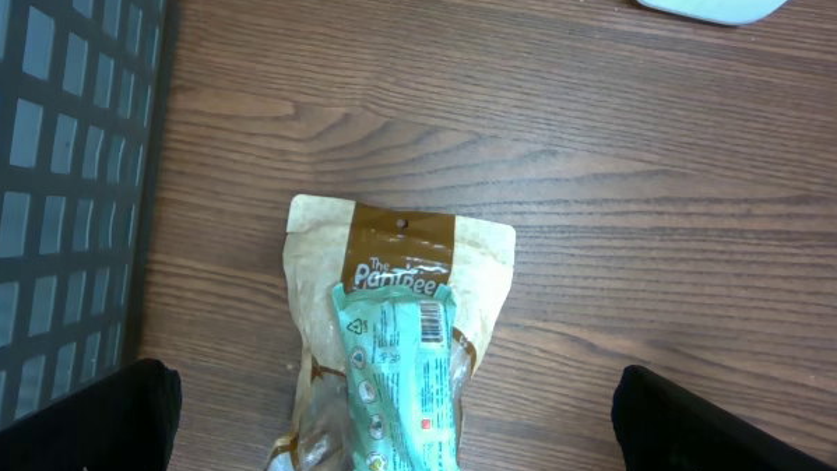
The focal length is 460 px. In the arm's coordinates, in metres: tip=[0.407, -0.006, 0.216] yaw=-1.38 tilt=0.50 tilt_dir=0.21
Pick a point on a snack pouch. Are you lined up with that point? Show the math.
Snack pouch: pixel (404, 259)
Spot straight below the gripper: (391, 293)
Error right in the image ~ 0.008 m
Error up in the image ~ 0.021 m
Image right, in the arm's axes = (cos(yaw), sin(yaw)) = (cos(-1.38), sin(-1.38)) = (0.190, -0.982)
Image up, in the arm's axes = (-sin(yaw), cos(yaw)) = (0.982, 0.190)
Move = error right * image right + error up * image up = 0.008 * (0.190, -0.982) + 0.021 * (0.982, 0.190) = (0.022, -0.004) m
New position = tip + move = (0.407, -0.006) + (0.022, -0.004) = (0.429, -0.010) m
Length of the move = sqrt(0.022**2 + (-0.004)**2) = 0.022 m
Lined up (within 0.02 m)? 0.022 >= 0.02, so no
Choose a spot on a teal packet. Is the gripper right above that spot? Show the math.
Teal packet: pixel (397, 322)
Spot straight below the gripper: (391, 293)
Error right in the image ~ 0.003 m
Error up in the image ~ -0.016 m
Image right, in the arm's axes = (cos(yaw), sin(yaw)) = (cos(-1.38), sin(-1.38)) = (0.190, -0.982)
Image up, in the arm's axes = (-sin(yaw), cos(yaw)) = (0.982, 0.190)
Move = error right * image right + error up * image up = 0.003 * (0.190, -0.982) + (-0.016) * (0.982, 0.190) = (-0.015, -0.006) m
New position = tip + move = (0.407, -0.006) + (-0.015, -0.006) = (0.392, -0.012) m
Length of the move = sqrt((-0.015)**2 + (-0.006)**2) = 0.016 m
Lined up (within 0.02 m)? 0.016 < 0.02, so yes
